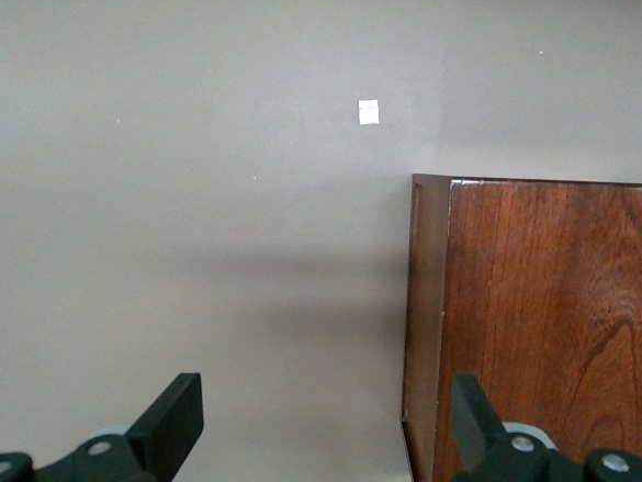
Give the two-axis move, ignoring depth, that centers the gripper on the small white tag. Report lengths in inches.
right 1.0; up 6.9
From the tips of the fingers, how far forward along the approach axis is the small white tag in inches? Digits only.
15.1
